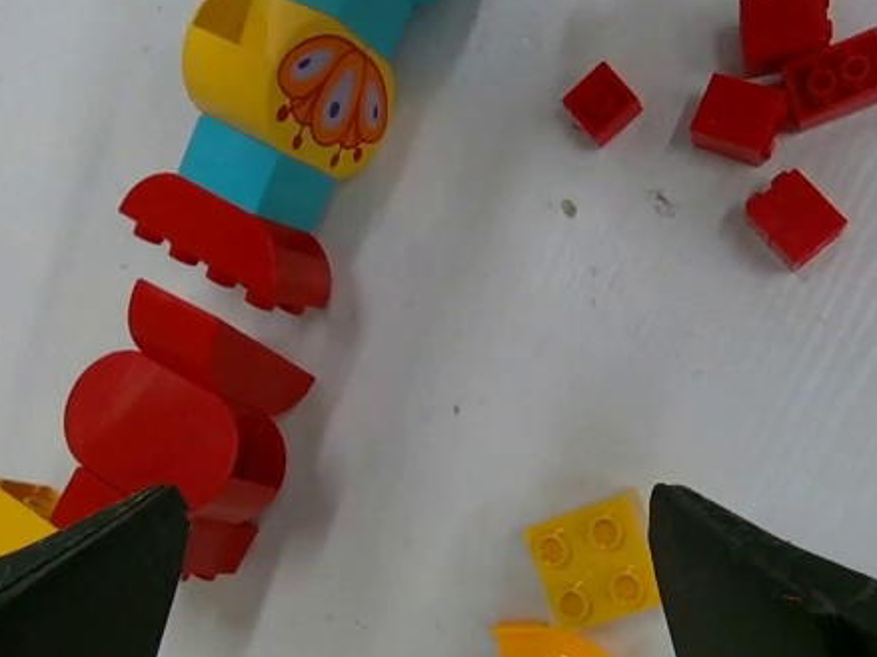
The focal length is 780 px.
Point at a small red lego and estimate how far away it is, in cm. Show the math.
Pixel: (792, 216)
Endpoints: (766, 190), (824, 248)
Apparent size = sqrt((824 - 766)^2 + (248 - 190)^2) = 82 px
Actual size ≈ 2.1 cm
Distance from the camera = focal length * actual size / apparent size = 780 * 2.1 / 82 = 20.0 cm
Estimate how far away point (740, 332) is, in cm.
21.7
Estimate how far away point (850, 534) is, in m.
0.208
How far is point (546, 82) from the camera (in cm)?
23.5
